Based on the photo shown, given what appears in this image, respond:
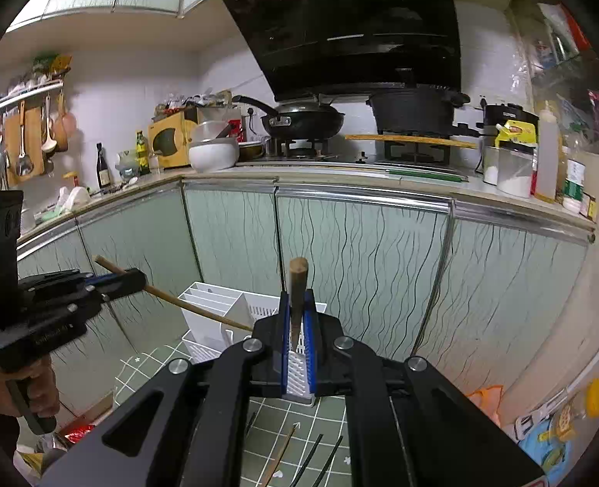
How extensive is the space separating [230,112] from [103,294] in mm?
1242

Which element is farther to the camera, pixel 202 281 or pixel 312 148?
pixel 202 281

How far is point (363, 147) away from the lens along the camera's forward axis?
101.2cm

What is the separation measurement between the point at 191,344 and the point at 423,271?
517mm

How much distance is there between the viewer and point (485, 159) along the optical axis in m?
0.460

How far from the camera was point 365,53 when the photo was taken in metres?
0.685

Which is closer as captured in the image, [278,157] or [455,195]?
[455,195]

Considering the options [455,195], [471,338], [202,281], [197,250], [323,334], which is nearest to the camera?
[323,334]

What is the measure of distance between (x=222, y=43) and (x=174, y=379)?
1.744 metres

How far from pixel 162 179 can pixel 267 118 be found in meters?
0.445

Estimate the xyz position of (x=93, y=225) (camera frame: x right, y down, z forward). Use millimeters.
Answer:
(-655, -57, 544)

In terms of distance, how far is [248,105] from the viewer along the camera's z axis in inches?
46.90

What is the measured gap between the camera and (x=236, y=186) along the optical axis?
0.697m

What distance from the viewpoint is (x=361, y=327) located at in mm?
668

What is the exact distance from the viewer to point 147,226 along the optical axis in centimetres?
74.0

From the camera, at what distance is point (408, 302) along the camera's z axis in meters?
0.555

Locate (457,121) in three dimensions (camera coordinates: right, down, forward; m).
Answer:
(0.669, -0.510, 0.735)

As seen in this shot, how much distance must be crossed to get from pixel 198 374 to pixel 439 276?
543mm

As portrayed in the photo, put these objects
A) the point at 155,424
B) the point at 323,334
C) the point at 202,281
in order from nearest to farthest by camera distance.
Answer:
the point at 155,424, the point at 323,334, the point at 202,281

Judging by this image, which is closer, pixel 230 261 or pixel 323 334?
pixel 323 334

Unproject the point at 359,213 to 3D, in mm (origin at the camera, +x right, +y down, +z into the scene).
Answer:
(141, -69, 541)

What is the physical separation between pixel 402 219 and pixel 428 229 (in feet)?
0.209

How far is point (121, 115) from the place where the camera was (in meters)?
0.900
